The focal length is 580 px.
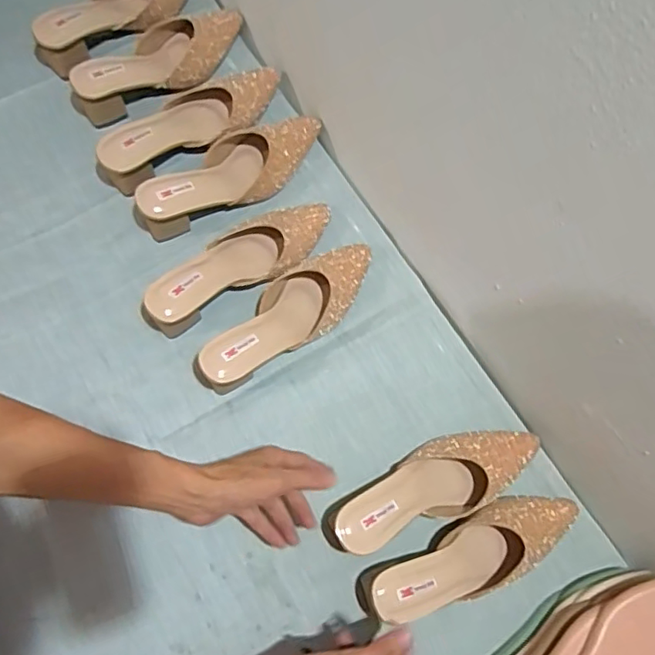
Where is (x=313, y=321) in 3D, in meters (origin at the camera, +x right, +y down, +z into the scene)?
(-0.017, -0.007, 0.700)

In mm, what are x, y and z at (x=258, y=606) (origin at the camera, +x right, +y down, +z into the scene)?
(-77, 310, 623)

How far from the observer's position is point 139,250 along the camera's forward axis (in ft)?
2.414

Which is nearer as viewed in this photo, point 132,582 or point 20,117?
point 132,582

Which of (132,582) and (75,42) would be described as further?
(75,42)

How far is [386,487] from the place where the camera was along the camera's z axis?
2.062 feet

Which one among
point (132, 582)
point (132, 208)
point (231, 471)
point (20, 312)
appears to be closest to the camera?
point (231, 471)

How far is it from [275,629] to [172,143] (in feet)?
1.960

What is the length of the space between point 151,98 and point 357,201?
0.325 m

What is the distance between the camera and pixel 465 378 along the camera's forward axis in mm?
724

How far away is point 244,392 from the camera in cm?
68.8

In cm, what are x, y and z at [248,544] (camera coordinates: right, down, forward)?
(-8.9, 24.7, 64.2)

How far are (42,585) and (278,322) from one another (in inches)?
15.38

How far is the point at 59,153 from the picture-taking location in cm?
77.5

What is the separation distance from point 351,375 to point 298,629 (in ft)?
0.961

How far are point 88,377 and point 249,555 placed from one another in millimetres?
278

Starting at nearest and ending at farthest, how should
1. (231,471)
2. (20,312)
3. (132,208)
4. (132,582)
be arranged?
1. (231,471)
2. (132,582)
3. (20,312)
4. (132,208)

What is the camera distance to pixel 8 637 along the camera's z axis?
569 millimetres

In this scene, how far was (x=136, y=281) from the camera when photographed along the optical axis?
0.717 meters

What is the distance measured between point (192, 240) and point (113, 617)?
455mm

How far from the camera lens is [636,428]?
21.91 inches

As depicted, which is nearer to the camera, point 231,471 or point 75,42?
point 231,471

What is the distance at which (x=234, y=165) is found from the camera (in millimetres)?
759
